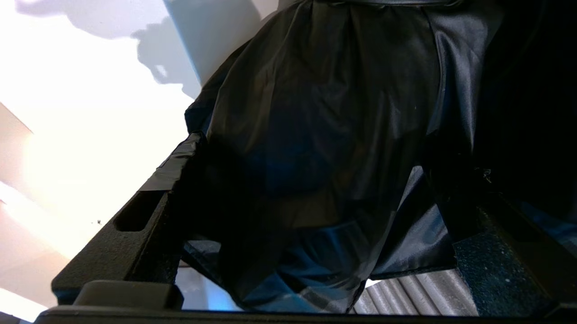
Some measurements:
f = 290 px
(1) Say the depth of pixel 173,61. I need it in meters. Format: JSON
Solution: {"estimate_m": 0.254}
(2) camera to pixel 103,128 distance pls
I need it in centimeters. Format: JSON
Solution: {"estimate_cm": 27.0}
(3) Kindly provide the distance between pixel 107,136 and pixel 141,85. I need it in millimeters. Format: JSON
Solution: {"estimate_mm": 63}
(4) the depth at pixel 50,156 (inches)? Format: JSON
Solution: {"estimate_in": 10.4}
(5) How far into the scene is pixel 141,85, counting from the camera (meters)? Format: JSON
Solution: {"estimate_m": 0.258}
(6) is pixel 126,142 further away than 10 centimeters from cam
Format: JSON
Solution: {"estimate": true}
